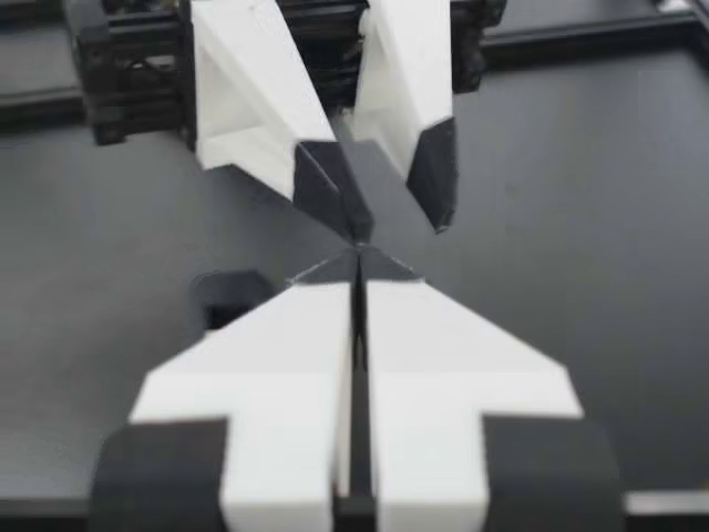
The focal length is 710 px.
[request] How far does the spot at pixel 509,316 lie from the point of view of this shot? Give it in mm.
[reply] 465 mm, roughly.
[request] Along the camera's viewing axis, how much farther is the spot at pixel 674,38 than the spot at pixel 548,256? Give it in mm.
[reply] 155 mm farther.
[request] How far do you reckon the spot at pixel 674,38 is from the spot at pixel 509,316? Give it in mm.
[reply] It comes to 365 mm.
[request] What is the distance between the spot at pixel 209,289 and the spot at pixel 548,256, measured point to point? Give it in mm.
[reply] About 235 mm.
[request] Quick one: depth of the spot at pixel 121,275? Give it in mm.
[reply] Roughly 500 mm.
